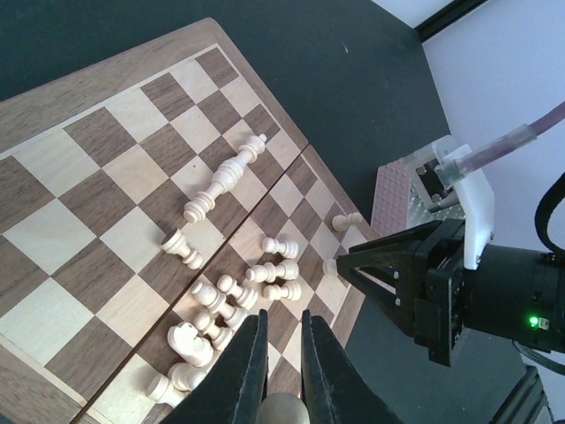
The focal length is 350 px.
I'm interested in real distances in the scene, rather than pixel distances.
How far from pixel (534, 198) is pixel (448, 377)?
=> About 40.6 centimetres apart.
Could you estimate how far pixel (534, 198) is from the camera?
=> Estimated at 64.4 centimetres.
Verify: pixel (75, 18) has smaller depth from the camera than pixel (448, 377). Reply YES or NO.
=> YES
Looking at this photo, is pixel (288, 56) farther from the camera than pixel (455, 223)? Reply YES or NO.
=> YES
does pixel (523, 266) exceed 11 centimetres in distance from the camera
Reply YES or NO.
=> YES
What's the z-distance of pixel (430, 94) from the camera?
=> 69.3 centimetres.
